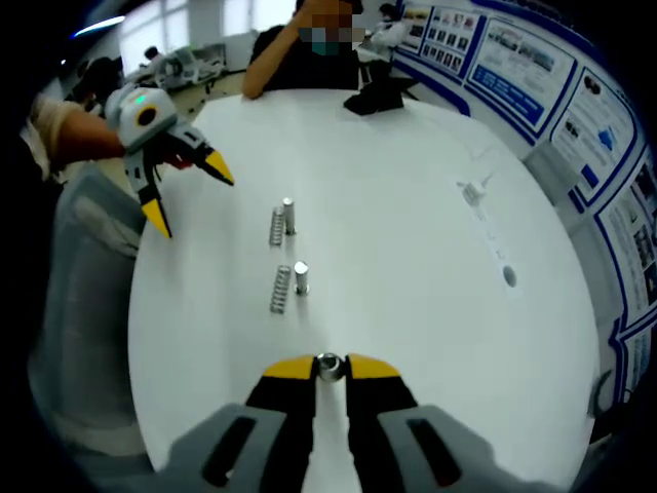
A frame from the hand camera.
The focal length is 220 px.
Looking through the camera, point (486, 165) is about 45.6 centimeters away.
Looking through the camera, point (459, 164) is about 42.0 centimeters away.
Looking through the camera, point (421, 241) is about 28.9 centimeters away.
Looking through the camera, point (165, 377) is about 15.9 centimeters away.
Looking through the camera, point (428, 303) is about 24.4 centimeters away.
